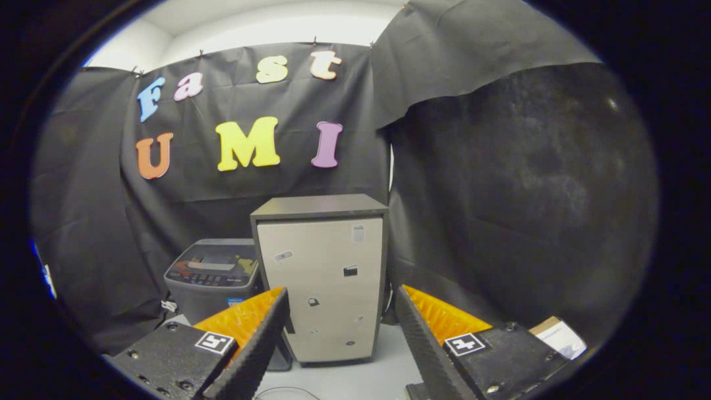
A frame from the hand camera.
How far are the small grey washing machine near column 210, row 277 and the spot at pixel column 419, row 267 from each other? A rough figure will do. Around 98 centimetres, point to point.
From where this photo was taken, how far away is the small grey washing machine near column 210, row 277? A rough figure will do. Roughly 55 centimetres from the viewpoint.
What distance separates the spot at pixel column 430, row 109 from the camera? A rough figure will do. The spot at pixel column 430, row 109 sits about 76 centimetres away.
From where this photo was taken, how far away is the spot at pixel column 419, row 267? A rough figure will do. 105 centimetres.
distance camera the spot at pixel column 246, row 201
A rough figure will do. 108 centimetres or so.
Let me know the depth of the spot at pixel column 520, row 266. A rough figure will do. The depth is 45 centimetres.
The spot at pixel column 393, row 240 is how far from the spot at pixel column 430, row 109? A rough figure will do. Somewhere around 85 centimetres.
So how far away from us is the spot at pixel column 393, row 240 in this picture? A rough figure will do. Its depth is about 124 centimetres.
